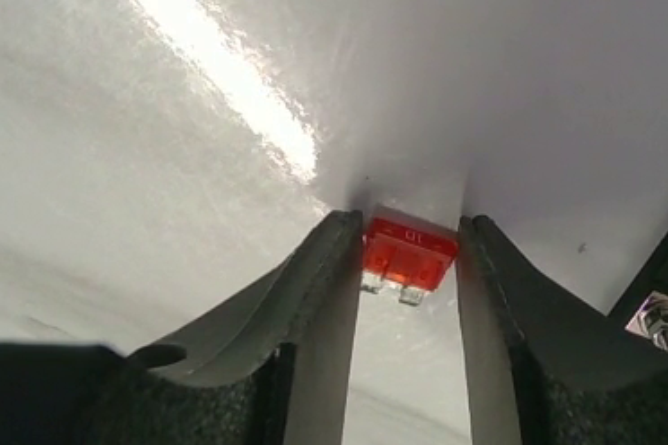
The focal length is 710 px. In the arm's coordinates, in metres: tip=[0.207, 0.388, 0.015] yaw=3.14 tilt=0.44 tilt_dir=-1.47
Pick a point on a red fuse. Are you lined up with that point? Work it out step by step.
Red fuse: pixel (410, 253)
Going straight down, the gripper lands at: (395, 226)
Offset right in the picture ≈ 0.003 m
Offset up in the picture ≈ -0.006 m
Picture right, in the arm's axes = (cos(yaw), sin(yaw)) = (cos(3.14), sin(3.14)) = (-1.000, 0.002)
Picture up, in the arm's axes = (-sin(yaw), cos(yaw)) = (-0.002, -1.000)
Move = offset right · picture right + offset up · picture up = 0.003 · (-1.000, 0.002) + (-0.006) · (-0.002, -1.000) = (-0.003, 0.006) m
Target = tip + move = (0.207, 0.388) + (-0.003, 0.006) = (0.204, 0.394) m
Length of the move = √((-0.003)² + 0.006²) = 0.007 m
Lined up (within 0.02 m)? 0.007 < 0.02, so yes
